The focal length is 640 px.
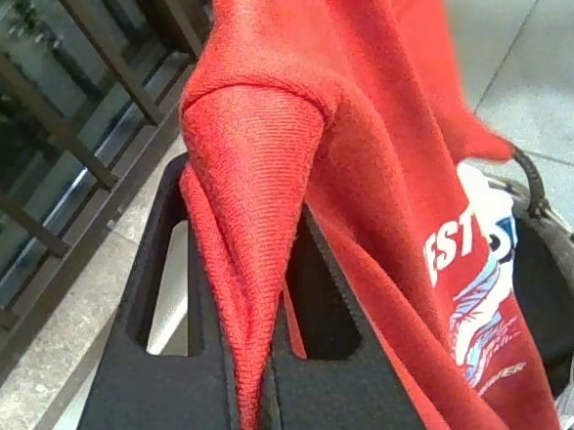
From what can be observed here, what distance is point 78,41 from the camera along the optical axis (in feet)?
2.831

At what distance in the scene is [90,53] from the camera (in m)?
0.884

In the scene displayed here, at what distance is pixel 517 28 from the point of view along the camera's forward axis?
1.299 m

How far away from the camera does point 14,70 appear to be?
77.7 centimetres

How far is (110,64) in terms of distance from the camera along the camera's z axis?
889 mm

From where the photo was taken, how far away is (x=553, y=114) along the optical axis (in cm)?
119.5

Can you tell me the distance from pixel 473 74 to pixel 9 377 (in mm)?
989

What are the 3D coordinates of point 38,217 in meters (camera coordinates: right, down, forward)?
(-0.375, 0.004, 0.909)

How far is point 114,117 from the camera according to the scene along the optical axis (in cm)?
97.1

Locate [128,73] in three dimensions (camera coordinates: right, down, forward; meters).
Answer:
(-0.235, -0.210, 0.908)

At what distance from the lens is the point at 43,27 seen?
2.663 ft

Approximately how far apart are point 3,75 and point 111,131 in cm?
23.2

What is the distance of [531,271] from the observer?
0.786 m

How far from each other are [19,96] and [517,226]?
64.5cm

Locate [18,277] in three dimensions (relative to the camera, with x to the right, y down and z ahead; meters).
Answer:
(-0.411, 0.096, 0.917)
